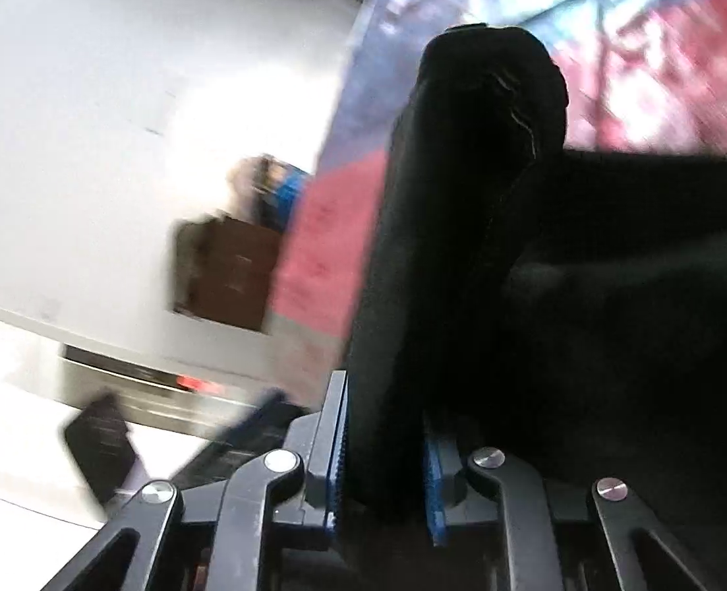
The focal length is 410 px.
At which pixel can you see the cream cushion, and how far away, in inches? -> This image doesn't seem to have a cream cushion in it.
